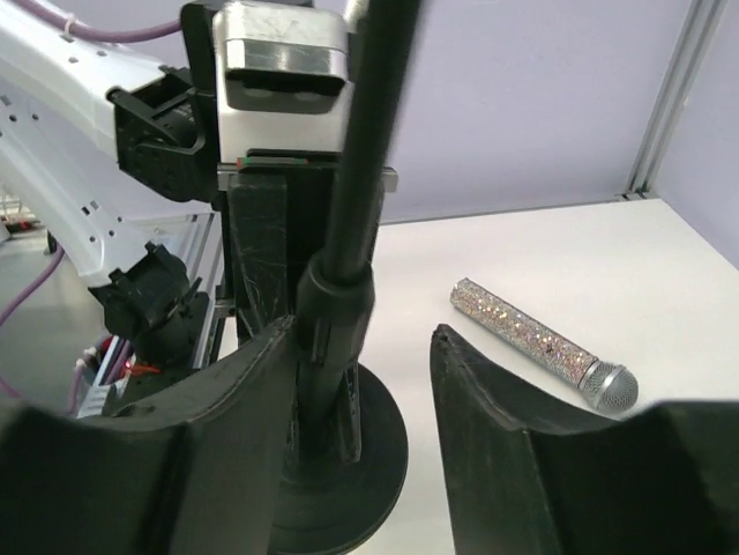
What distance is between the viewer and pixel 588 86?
2.300 ft

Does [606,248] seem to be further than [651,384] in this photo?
Yes

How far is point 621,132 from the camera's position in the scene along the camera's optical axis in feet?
2.484

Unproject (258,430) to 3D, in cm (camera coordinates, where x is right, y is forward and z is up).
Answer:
(-2.5, 10.0, -3.4)

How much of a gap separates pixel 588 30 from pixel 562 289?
0.380 meters

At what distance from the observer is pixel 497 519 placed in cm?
7.2

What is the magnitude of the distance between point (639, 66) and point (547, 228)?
282 millimetres

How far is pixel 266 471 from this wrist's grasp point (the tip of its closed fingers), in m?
0.055

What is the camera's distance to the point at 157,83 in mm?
291

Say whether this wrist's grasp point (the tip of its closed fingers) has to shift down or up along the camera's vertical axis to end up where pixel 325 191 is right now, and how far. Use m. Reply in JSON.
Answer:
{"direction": "up", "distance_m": 0.055}

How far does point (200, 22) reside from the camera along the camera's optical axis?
229mm

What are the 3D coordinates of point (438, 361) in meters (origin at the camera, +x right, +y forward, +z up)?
(0.020, 0.134, -0.025)

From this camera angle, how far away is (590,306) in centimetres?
57.7

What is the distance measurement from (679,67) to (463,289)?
496 millimetres

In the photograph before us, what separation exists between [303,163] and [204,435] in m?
0.142

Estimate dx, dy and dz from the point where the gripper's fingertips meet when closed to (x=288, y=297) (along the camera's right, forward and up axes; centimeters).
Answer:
(-3.3, 4.3, 0.9)

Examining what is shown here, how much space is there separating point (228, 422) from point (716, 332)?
2.078 ft

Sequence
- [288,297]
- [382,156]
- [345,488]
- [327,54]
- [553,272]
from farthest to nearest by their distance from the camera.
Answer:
[553,272] > [345,488] > [288,297] > [327,54] > [382,156]

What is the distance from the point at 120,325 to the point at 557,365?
1.521ft

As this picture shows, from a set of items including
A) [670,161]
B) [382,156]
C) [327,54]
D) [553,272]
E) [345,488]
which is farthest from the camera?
[670,161]

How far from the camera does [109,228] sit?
0.436m

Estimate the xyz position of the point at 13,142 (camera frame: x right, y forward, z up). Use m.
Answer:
(-0.301, 0.376, 0.113)

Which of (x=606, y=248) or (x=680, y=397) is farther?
(x=606, y=248)

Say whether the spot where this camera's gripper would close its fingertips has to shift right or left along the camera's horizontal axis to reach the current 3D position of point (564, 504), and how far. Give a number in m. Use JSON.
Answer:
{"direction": "right", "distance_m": 0.026}

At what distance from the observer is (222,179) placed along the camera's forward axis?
0.191 m

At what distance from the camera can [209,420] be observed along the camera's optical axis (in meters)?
0.071

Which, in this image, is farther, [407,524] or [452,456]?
[407,524]
